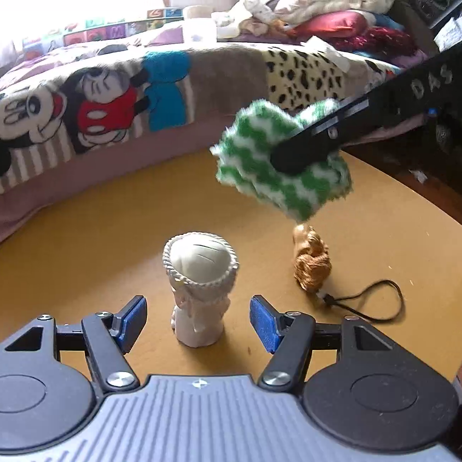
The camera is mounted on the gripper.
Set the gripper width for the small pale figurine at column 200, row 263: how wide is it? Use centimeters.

about 3.4 cm

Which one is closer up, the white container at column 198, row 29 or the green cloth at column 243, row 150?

the green cloth

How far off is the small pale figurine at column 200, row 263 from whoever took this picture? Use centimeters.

about 14.5 cm

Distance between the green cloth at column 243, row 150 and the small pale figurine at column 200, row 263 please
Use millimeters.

about 67 mm

